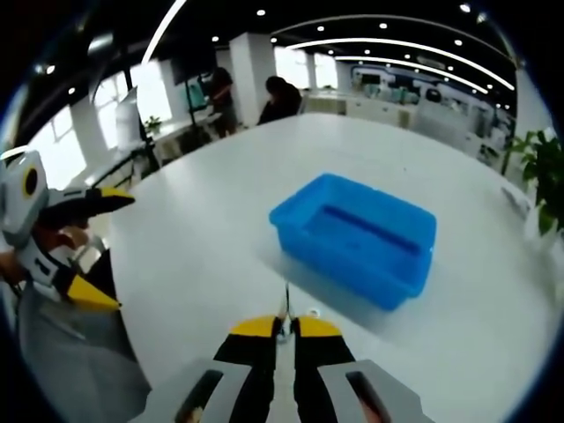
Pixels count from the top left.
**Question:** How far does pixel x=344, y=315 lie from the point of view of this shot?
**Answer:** 6.4 inches

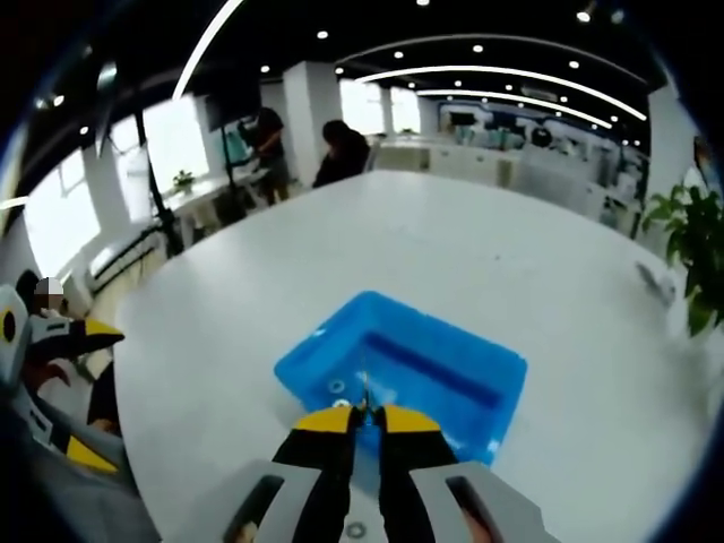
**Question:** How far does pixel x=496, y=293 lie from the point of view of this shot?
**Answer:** 11.8 inches

